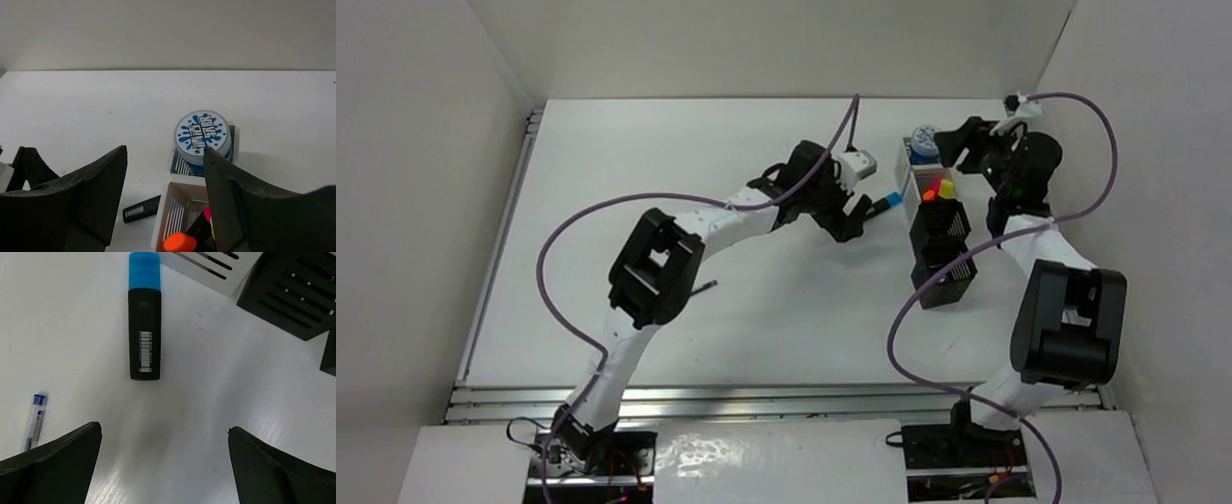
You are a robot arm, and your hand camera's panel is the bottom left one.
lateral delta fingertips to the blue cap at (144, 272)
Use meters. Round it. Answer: left 0.02 m
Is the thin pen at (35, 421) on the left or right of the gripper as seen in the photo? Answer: left
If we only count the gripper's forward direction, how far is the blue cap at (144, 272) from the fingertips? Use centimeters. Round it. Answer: 12 cm
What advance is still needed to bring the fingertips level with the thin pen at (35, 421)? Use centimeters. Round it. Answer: 3 cm
